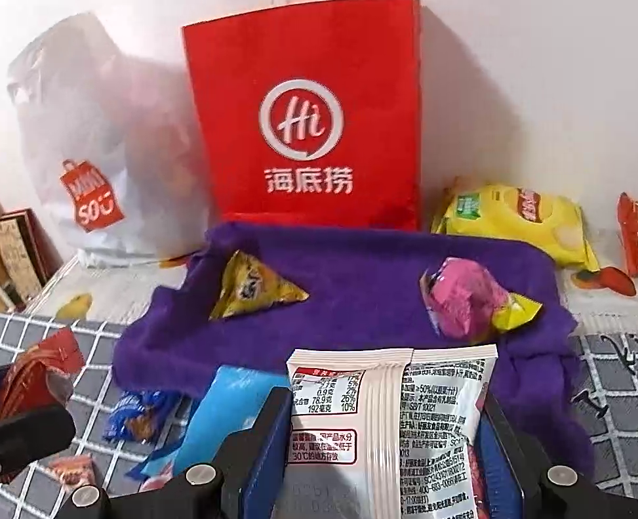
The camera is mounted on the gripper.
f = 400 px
The yellow triangular packet @ (253, 294) and the pink wrapped snack @ (463, 301) differ in depth, and the closer of them is the pink wrapped snack.
Between the white snack packet @ (391, 452) and the purple towel @ (361, 301), the one that comes first in depth is the white snack packet.
Between point (593, 501) and the yellow chip bag @ (512, 219), the one that comes first in depth is point (593, 501).
The scene depth at point (313, 406) is eleven centimetres.
Comparing how far point (237, 345) and point (314, 214) are from the camera, the nearer is point (237, 345).
Between point (130, 105) and point (479, 175), the one that comes first in depth is point (130, 105).
The distance between the camera and point (256, 167) comes out to forty-two centimetres.
